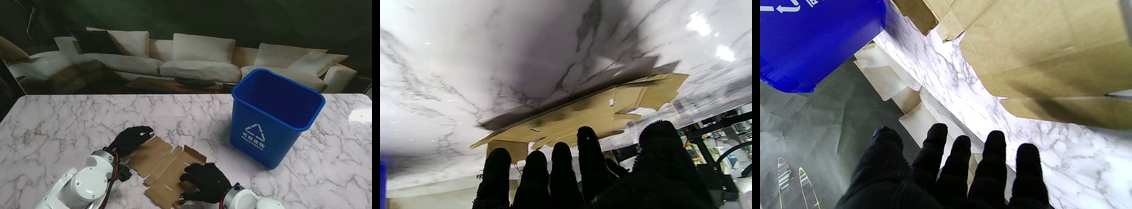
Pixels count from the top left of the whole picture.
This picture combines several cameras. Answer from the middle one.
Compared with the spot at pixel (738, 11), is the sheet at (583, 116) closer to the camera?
nope
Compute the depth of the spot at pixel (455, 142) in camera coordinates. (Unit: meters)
around 0.19 meters
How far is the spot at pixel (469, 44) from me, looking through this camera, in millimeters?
around 77 millimeters
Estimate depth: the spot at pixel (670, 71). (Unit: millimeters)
around 161 millimeters
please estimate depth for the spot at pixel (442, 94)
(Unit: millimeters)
around 104 millimeters
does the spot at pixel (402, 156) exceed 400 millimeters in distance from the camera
nope
